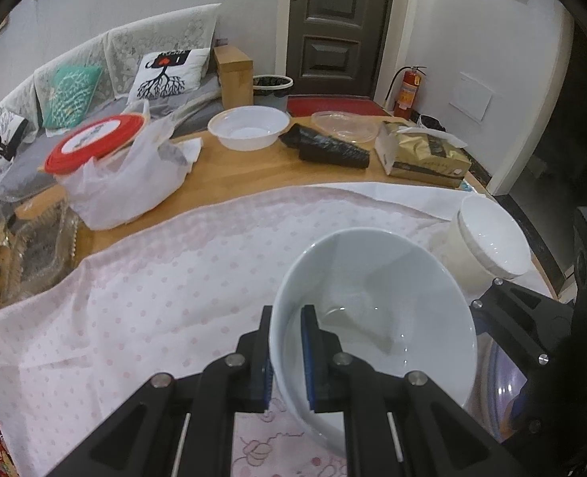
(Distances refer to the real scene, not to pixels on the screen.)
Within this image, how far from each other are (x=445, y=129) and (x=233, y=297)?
1874 mm

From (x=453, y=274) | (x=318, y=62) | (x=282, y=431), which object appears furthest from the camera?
(x=318, y=62)

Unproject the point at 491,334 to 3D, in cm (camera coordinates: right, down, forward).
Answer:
(12.5, 5.8, 10.7)

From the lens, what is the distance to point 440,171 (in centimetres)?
35.2

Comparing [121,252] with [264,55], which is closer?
[121,252]

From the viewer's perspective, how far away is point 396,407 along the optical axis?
6.2cm

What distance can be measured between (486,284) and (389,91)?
80.39 inches

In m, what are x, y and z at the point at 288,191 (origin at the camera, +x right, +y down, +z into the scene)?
(-0.007, -0.061, 0.312)

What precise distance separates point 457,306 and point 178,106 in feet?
3.40

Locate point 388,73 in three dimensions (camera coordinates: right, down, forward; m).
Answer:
(0.798, -1.394, 1.601)

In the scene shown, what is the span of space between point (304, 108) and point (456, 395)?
183.1 cm

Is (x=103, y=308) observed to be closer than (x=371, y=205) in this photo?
Yes

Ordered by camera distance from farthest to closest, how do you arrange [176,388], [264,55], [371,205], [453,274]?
1. [264,55]
2. [371,205]
3. [453,274]
4. [176,388]

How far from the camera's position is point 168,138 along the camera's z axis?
0.795 feet

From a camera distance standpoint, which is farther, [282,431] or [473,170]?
[473,170]

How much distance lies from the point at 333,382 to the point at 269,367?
2.3 centimetres

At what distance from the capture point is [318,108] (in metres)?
1.63

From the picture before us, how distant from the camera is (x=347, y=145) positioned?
1.194ft

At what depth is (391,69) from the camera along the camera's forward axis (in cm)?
154.7

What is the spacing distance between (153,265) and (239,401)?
22.7cm

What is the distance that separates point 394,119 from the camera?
1.829 ft

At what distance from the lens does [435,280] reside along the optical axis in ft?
0.42

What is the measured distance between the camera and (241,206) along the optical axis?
0.30 meters
